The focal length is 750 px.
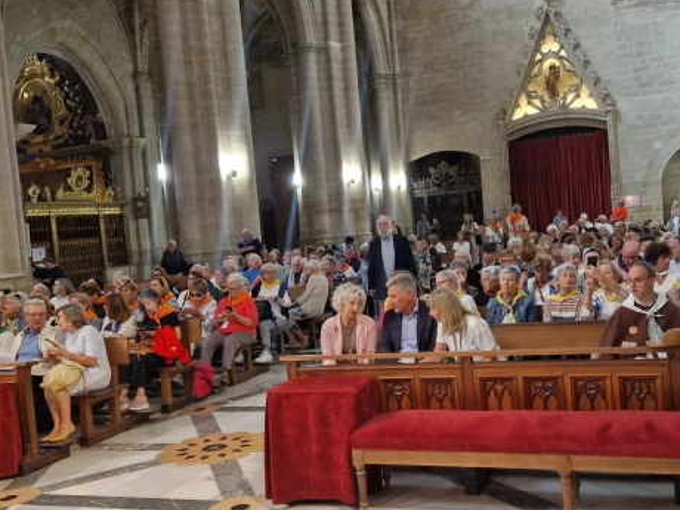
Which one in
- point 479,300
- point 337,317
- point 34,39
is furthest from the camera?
point 34,39

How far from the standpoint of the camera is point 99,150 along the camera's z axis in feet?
67.1

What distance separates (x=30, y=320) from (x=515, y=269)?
4.11 meters

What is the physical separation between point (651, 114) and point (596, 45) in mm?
2456

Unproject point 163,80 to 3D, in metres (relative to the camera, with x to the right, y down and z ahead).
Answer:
(-3.13, -3.10, 13.41)

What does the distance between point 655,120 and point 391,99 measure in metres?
7.52

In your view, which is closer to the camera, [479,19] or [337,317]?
[337,317]

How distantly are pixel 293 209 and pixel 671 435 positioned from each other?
20.9m

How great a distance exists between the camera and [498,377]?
447cm

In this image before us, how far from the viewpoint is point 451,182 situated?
2301cm

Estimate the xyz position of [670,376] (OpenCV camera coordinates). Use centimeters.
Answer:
(181, 67, 405)

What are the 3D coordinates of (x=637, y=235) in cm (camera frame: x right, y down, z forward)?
(357, -23, 886)

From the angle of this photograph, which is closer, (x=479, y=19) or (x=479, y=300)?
(x=479, y=300)

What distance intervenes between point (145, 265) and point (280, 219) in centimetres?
643

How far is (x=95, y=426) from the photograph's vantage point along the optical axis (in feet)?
22.7

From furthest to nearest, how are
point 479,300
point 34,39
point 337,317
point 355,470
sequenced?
point 34,39, point 479,300, point 337,317, point 355,470

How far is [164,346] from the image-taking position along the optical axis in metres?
7.17

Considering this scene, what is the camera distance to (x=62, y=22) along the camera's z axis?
1810cm

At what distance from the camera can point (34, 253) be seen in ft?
47.7

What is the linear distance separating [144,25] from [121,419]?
1588cm

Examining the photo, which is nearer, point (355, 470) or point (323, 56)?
point (355, 470)

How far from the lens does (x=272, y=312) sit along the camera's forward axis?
9.45 metres

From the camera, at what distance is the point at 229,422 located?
661 centimetres
